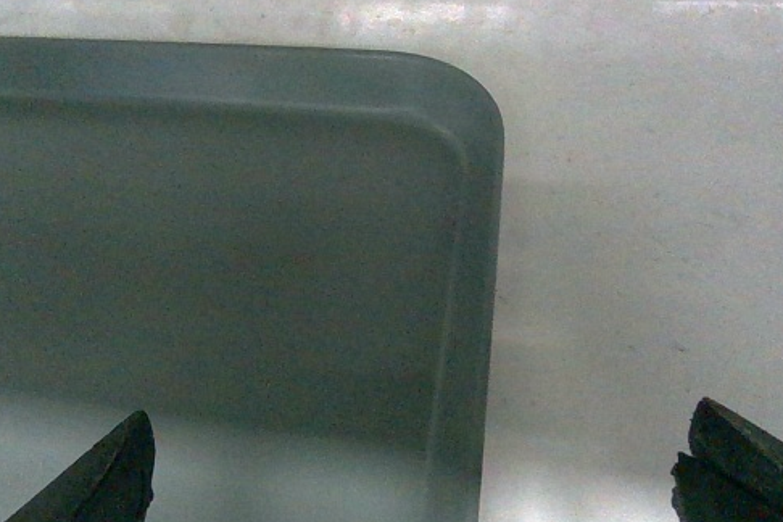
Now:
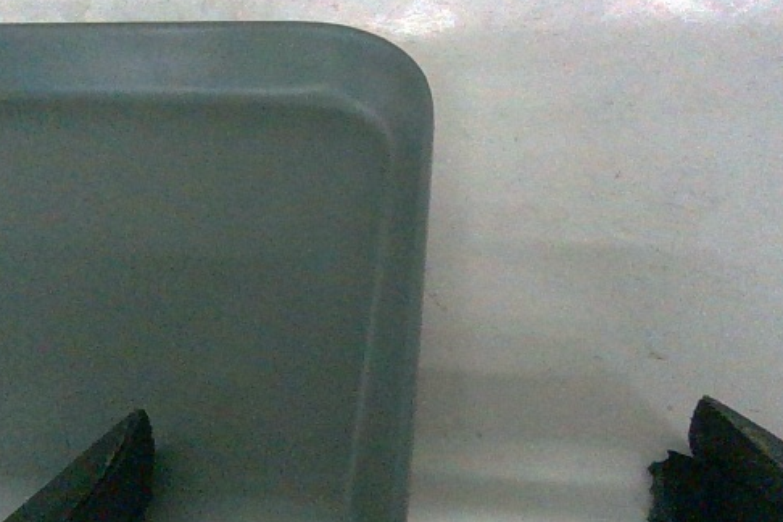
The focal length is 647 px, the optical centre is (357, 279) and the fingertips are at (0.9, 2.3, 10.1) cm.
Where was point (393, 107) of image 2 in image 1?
[469, 128]
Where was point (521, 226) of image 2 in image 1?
[571, 236]
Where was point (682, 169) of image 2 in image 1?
[712, 192]
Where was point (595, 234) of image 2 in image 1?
[634, 245]
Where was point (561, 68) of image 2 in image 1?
[611, 96]
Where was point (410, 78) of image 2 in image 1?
[484, 105]
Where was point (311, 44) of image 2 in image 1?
[397, 71]
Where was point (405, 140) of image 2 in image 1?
[478, 159]
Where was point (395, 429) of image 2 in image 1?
[467, 397]
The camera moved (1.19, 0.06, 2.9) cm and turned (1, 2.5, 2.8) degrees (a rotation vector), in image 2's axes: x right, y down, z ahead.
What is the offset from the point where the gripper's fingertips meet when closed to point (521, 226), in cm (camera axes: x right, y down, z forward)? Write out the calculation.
Match in image 1: (571, 236)
Lens distortion: small
With the camera's turn undone = (571, 236) rotated by (-1, -2.5, -2.8) degrees = (538, 238)
Parallax in x = 538 − 521 = 17 px
Pixels from centre = 538 − 357 = 181 px
Depth = (focal length × move right − pixels from centre × move ahead) / parallax = (647 × 1.19 − 181 × 2.9) / 17 = (769.93 − 524.9) / 17 = 245.03 / 17 = 14.4 cm
Right of the camera = (x − centre x) × depth / focal length = (521 − 357) × 14.4 / 647 = 3.7 cm
Down from the camera = (y − centre y) × depth / focal length = (226 − 279) × 14.4 / 647 = -1.2 cm
Offset = (right, down, depth) − fingertips = (3.7, -1.2, 14.4) − (0.9, 2.3, 10.1) = (2.8, -3.5, 4.3) cm
Between the fingers? no
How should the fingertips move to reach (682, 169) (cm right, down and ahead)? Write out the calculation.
Match in image 1: (712, 192)
Lens distortion: small
With the camera's turn undone = (712, 192) rotated by (-1, -2.5, -2.8) degrees = (671, 189)
Parallax in y = 189 − 169 = 20 px
Pixels from centre = 189 − 279 = -90 px
Depth = (focal length × move down − pixels from centre × move ahead) / parallax = (647 × 0.06 − (-90) × 2.9) / 20 = (38.82 − (-261)) / 20 = 299.82 / 20 = 15.0 cm
Right of the camera = (x − centre x) × depth / focal length = (682 − 357) × 15.0 / 647 = 7.5 cm
Down from the camera = (y − centre y) × depth / focal length = (169 − 279) × 15.0 / 647 = -2.6 cm
Offset = (right, down, depth) − fingertips = (7.5, -2.6, 15.0) − (0.9, 2.3, 10.1) = (6.6, -4.9, 4.9) cm
Between the fingers? no
